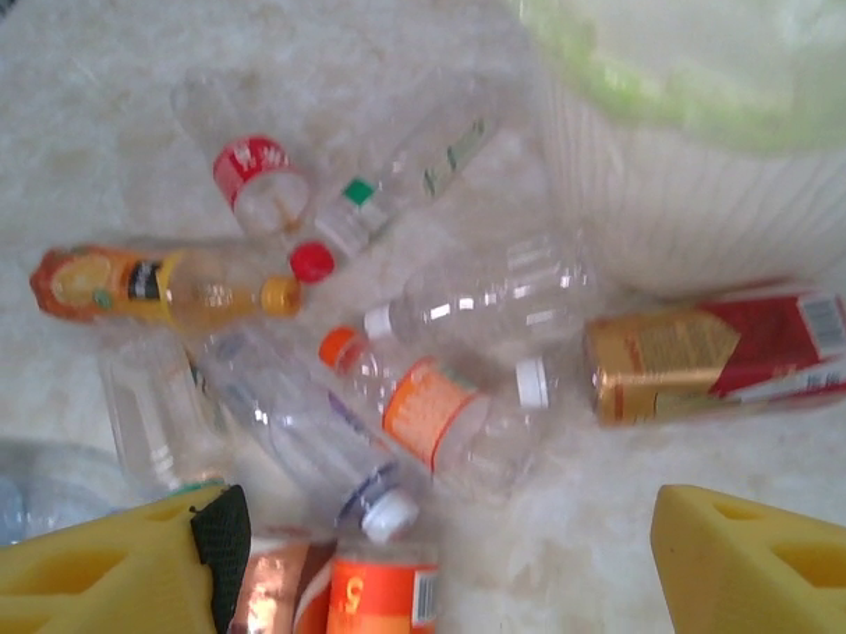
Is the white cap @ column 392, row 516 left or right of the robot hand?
left

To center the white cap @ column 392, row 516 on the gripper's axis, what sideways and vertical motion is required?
3.0 cm left; 16.9 cm down

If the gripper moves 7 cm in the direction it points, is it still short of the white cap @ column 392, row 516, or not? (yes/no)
yes

